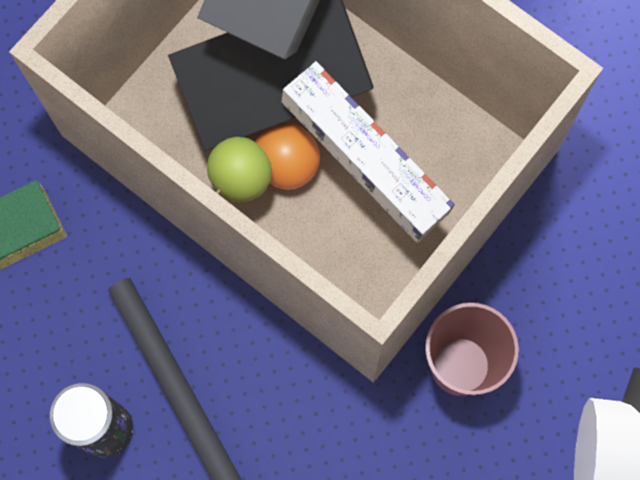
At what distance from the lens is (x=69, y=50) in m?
1.154

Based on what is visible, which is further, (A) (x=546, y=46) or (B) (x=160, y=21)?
(B) (x=160, y=21)

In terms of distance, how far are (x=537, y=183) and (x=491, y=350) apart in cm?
18.3

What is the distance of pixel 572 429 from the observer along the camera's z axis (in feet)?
4.028

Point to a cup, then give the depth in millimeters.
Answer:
(471, 349), 1243 millimeters

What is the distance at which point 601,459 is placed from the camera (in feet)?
3.301

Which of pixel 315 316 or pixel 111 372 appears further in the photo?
pixel 111 372

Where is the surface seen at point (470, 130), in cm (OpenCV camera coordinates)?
(15.1, -11.0, 129.9)

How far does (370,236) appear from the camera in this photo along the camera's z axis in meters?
1.273

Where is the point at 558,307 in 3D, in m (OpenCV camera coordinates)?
(0.232, 0.066, 1.257)

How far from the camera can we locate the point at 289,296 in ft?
3.780

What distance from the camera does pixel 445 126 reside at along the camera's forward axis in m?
1.300

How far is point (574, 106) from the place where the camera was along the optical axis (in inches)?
43.02

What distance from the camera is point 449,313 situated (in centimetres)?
115.4

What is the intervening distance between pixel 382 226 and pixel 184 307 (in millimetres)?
210

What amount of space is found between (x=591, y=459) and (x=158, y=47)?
0.610 meters

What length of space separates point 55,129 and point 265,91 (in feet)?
0.776

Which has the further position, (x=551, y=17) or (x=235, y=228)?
(x=551, y=17)
